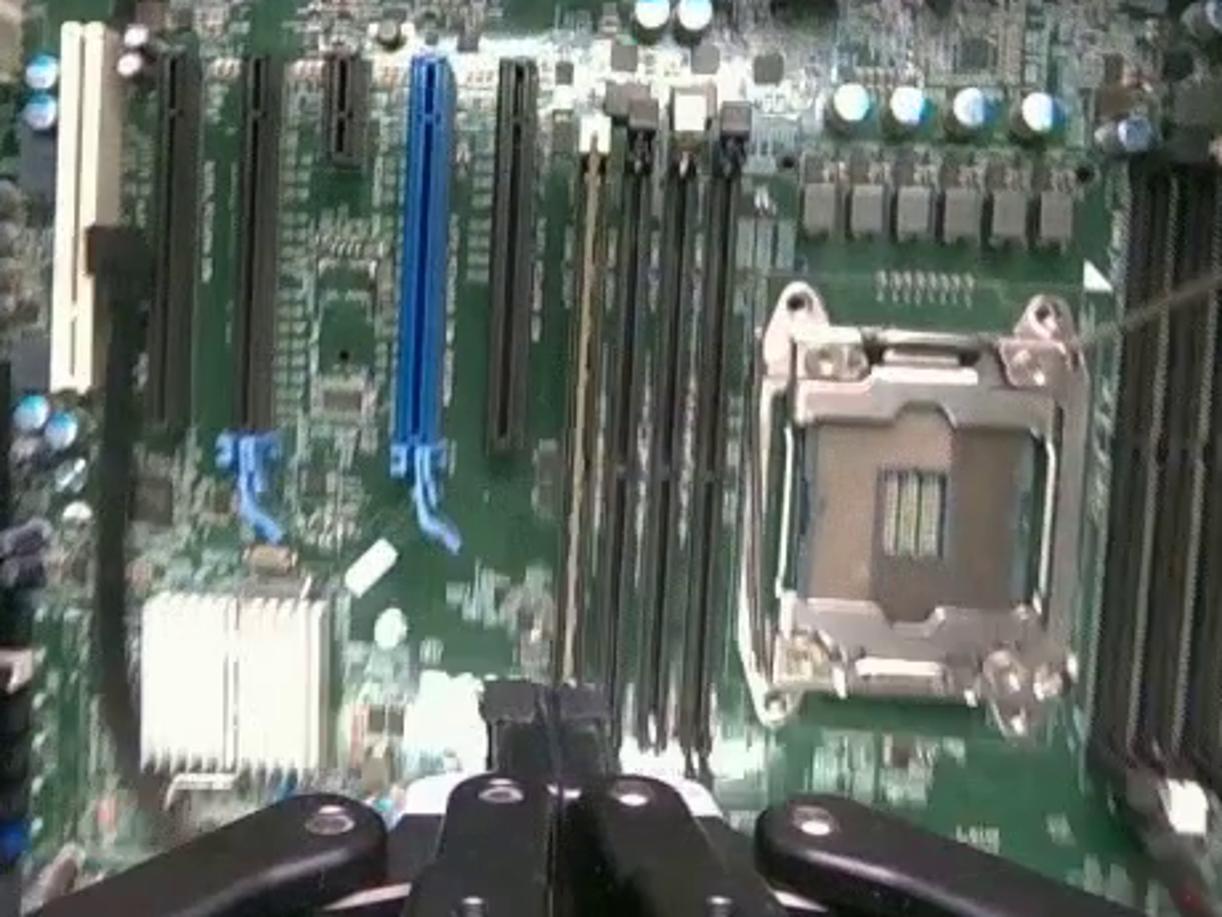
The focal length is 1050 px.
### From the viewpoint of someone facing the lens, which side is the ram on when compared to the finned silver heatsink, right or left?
Left.

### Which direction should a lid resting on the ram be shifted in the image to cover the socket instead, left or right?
Right.

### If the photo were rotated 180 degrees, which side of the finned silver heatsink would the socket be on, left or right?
Left.

